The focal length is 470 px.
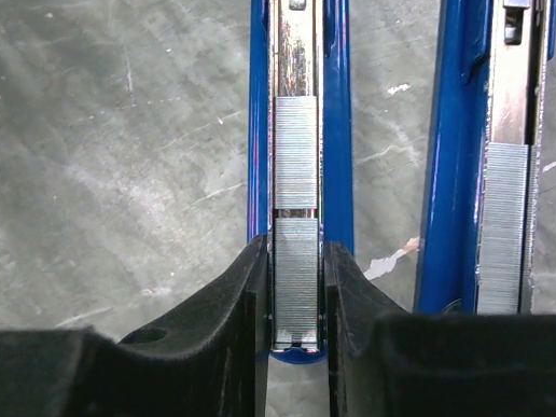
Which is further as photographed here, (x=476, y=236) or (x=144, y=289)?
(x=144, y=289)

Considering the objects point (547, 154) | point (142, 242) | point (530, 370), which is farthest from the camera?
point (142, 242)

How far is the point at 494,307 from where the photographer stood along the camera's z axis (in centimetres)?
12.7

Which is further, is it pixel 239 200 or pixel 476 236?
pixel 239 200

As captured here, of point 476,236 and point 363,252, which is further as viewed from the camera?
point 363,252

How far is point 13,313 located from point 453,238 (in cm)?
16.0

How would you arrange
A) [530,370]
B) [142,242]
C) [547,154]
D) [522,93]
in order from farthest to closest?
[142,242] → [547,154] → [522,93] → [530,370]

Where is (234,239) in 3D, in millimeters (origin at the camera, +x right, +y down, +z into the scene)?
(-15, 11, 167)

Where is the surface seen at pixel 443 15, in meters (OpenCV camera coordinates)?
(0.056, -0.065, 0.150)

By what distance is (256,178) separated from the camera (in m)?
0.154

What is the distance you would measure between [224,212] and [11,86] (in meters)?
0.093

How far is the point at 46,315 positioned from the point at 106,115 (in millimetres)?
76

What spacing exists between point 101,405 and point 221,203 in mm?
135

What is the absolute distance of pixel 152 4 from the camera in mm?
169

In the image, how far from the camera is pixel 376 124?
0.157 metres

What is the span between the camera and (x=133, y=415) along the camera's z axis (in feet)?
0.104

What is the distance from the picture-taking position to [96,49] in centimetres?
17.3

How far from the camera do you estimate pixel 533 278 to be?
15.1cm

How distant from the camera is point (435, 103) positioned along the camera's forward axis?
0.150 metres

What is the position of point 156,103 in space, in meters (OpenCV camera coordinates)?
(-0.043, -0.037, 0.170)

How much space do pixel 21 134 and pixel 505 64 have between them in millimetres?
168

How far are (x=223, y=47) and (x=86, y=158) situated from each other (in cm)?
6.4

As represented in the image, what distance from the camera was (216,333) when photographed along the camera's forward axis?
76 millimetres
